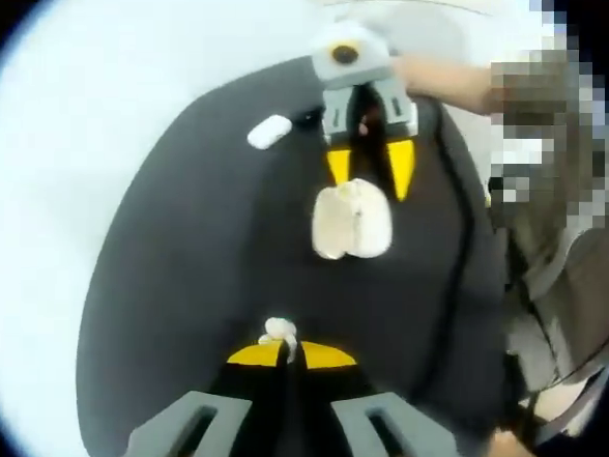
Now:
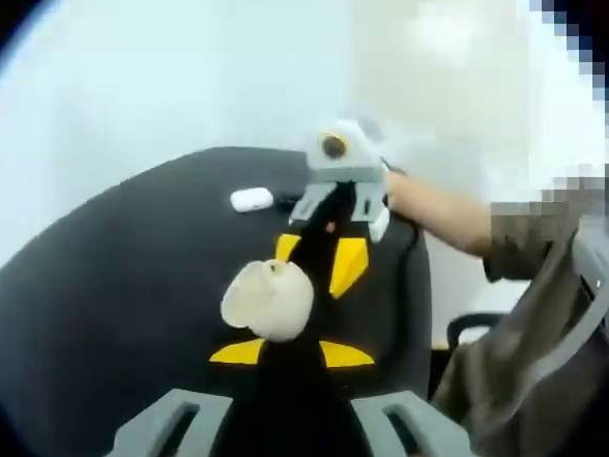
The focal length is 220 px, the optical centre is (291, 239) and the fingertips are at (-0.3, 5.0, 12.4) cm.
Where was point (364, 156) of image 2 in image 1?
[376, 57]
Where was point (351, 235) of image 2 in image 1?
[396, 139]
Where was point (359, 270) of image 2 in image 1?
[412, 167]
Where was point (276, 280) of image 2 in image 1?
[356, 201]
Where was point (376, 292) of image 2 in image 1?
[433, 182]
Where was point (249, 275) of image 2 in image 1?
[327, 204]
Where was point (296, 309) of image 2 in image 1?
[382, 223]
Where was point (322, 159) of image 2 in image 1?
[334, 68]
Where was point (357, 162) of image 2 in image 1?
[371, 63]
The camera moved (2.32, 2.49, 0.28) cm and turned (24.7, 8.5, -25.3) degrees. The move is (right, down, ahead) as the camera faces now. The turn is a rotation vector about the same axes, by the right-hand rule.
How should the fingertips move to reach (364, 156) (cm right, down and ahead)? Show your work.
In image 1: (376, 57)
Lens distortion: too large to triangulate
Depth by eye ≈ 19.0 cm
Right of the camera ≈ 6.9 cm
Down from the camera ≈ -7.8 cm
From the fingertips = (right, down, depth) − fingertips = (6.9, -7.8, 19.0) − (-0.3, 5.0, 12.4) = (7.2, -12.8, 6.6) cm
Would closing now pinch that exact spot? no
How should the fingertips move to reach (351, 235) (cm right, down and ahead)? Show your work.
In image 1: (396, 139)
Lens distortion: too large to triangulate
Depth by eye ≈ 16.8 cm
Right of the camera = (x − centre x) × depth ÷ focal length = (351 − 291) × 16.8 ÷ 220 = 4.6 cm
Down from the camera = (y − centre y) × depth ÷ focal length = (235 − 239) × 16.8 ÷ 220 = -0.3 cm
From the fingertips = (right, down, depth) − fingertips = (4.6, -0.3, 16.8) − (-0.3, 5.0, 12.4) = (4.9, -5.3, 4.4) cm
Would closing now pinch that exact spot? no
